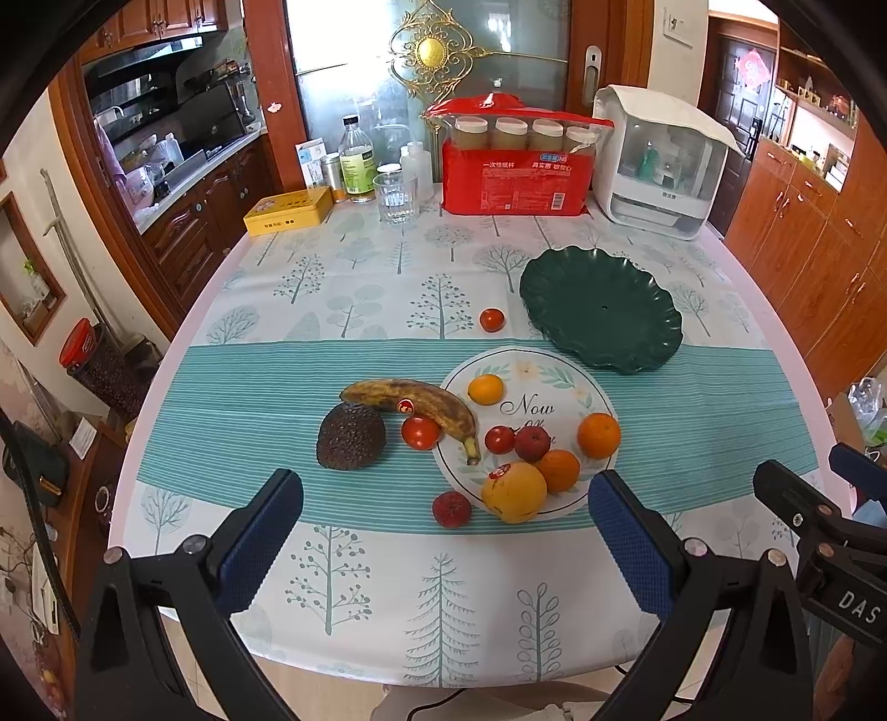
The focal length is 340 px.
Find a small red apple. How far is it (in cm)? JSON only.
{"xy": [531, 444], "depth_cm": 30.3}
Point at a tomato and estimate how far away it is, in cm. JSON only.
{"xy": [499, 440], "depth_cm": 31.1}
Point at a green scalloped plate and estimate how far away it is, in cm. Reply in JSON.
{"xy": [602, 308], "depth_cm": 42.9}
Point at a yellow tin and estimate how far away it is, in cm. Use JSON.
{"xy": [289, 211], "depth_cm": 57.9}
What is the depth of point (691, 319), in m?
0.43
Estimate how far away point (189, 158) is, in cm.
105.4
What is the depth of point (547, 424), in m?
0.34
